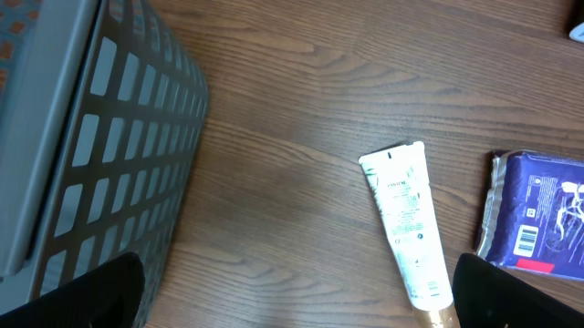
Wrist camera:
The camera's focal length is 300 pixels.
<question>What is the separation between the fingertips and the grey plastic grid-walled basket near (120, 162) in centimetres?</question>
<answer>Approx. 14.0 cm</answer>
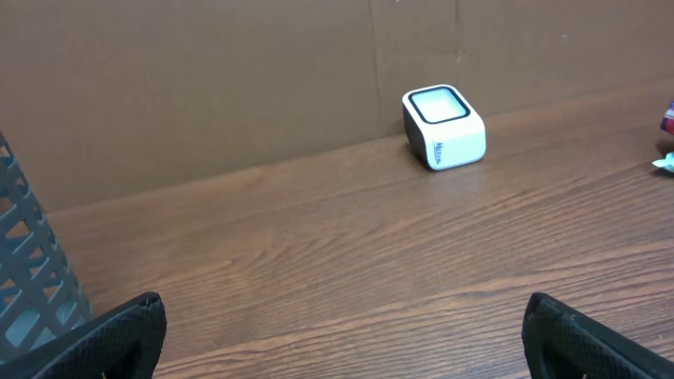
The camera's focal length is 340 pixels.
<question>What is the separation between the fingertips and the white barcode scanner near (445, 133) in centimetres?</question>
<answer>Approx. 41.7 cm</answer>
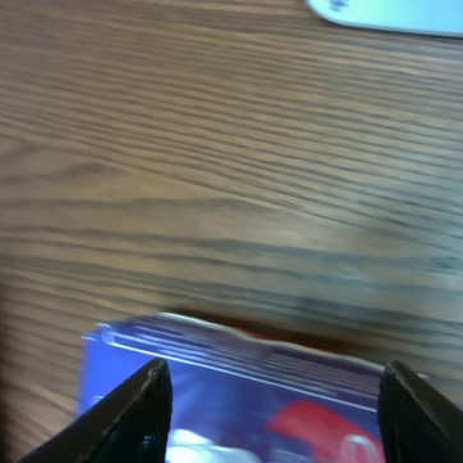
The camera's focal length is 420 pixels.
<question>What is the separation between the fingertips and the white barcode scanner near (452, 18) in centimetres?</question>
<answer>Approx. 16.2 cm</answer>
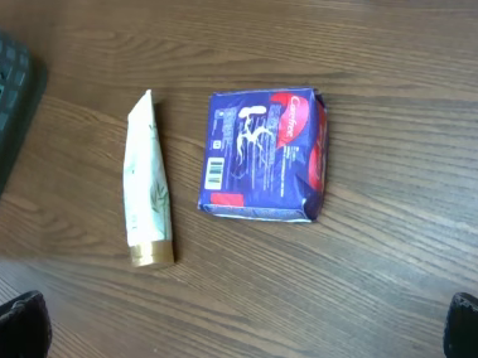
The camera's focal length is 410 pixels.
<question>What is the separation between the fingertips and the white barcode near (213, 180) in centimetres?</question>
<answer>Approx. 32.8 cm</answer>
